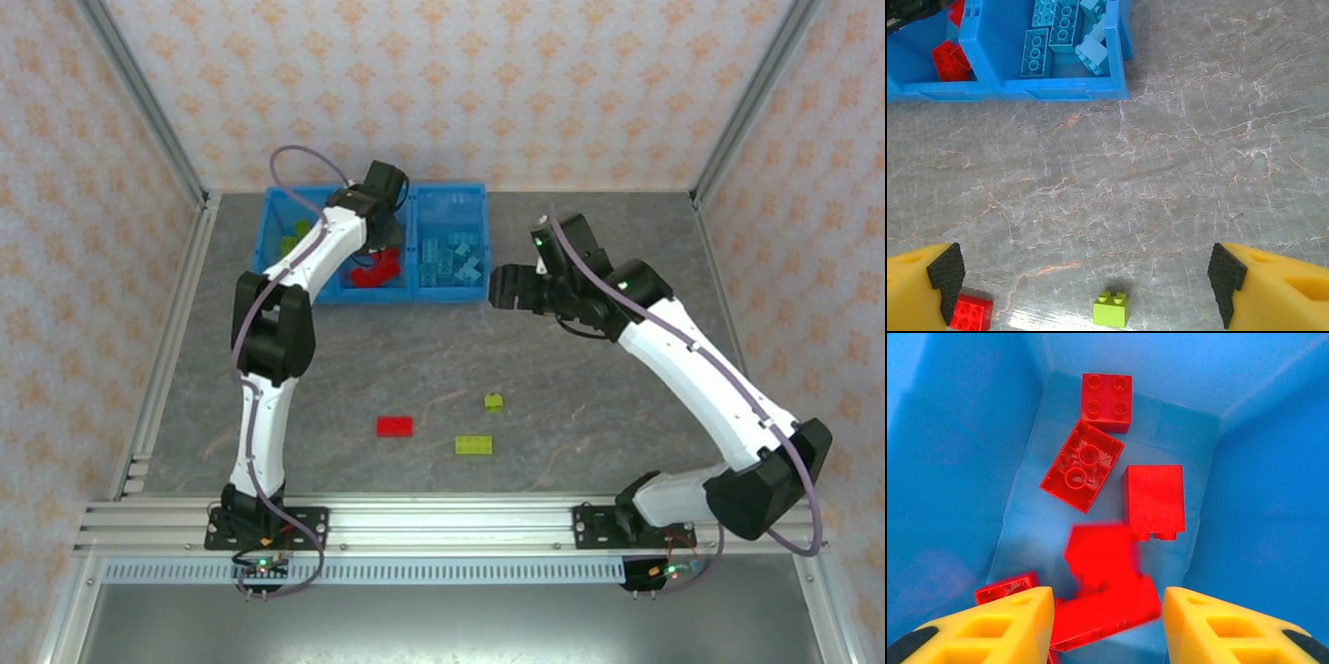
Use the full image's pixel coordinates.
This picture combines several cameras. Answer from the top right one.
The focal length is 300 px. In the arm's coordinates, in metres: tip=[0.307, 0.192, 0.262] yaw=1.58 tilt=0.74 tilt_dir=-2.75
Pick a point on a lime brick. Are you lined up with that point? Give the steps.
Lime brick: at (1111, 308)
Where the gripper would land if lowered vertically: (1159, 224)
Gap right in the picture ≈ -0.046 m
Gap up in the picture ≈ -0.079 m
Picture right, in the arm's axes = (cos(yaw), sin(yaw)) = (cos(1.58), sin(1.58)) = (-0.009, 1.000)
Picture up, in the arm's axes = (-sin(yaw), cos(yaw)) = (-1.000, -0.009)
Move = gap right × picture right + gap up × picture up = -0.046 × (-0.009, 1.000) + (-0.079) × (-1.000, -0.009) = (0.079, -0.045) m
Target = tip + move = (0.307, 0.192) + (0.079, -0.045) = (0.386, 0.147) m
Distance to move = √(0.079² + (-0.045)²) = 0.091 m
Lined up (within 0.02 m)? 0.091 ≥ 0.02, so no
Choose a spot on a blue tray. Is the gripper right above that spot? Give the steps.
Blue tray: at (1066, 91)
Where the gripper would land if lowered vertically: (1159, 224)
Gap right in the picture ≈ -0.087 m
Gap up in the picture ≈ 0.141 m
Picture right, in the arm's axes = (cos(yaw), sin(yaw)) = (cos(1.58), sin(1.58)) = (-0.009, 1.000)
Picture up, in the arm's axes = (-sin(yaw), cos(yaw)) = (-1.000, -0.009)
Move = gap right × picture right + gap up × picture up = -0.087 × (-0.009, 1.000) + 0.141 × (-1.000, -0.009) = (-0.140, -0.088) m
Target = tip + move = (0.307, 0.192) + (-0.140, -0.088) = (0.167, 0.104) m
Distance to move = √((-0.140)² + (-0.088)²) = 0.165 m
Lined up (within 0.02 m)? 0.165 ≥ 0.02, so no
